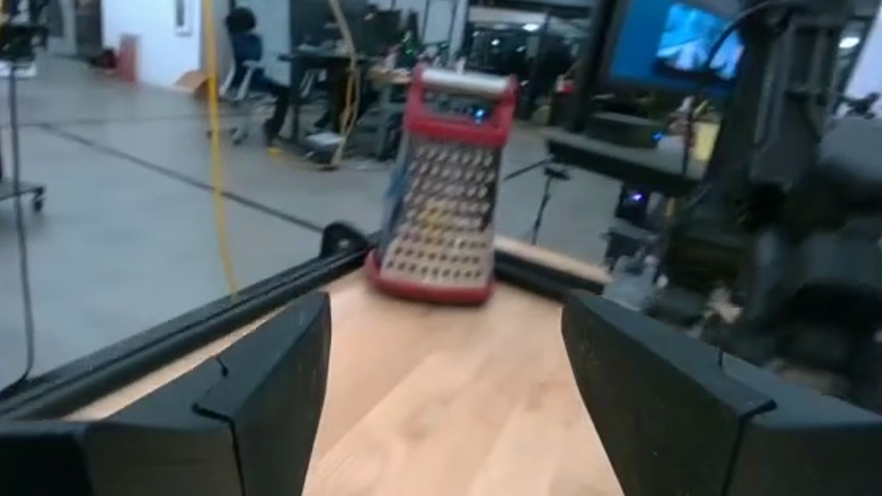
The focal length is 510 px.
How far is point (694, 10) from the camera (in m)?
0.94
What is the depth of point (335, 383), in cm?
42.6
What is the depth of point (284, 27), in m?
4.87
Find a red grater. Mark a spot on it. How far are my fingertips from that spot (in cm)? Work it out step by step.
Where the fingertips would meet: at (445, 307), depth ≈ 11.0 cm
Red grater: at (440, 189), depth ≈ 55.4 cm
Ahead = object depth - fingertip depth = 55.4 - 11.0 = 44.4 cm
Right of the fingertips ≈ 3.6 cm
Down from the fingertips ≈ -5.1 cm
Total distance = √(ahead² + right² + down²) = √(44.4² + 3.6² + (-5.1)²) = 44.8 cm
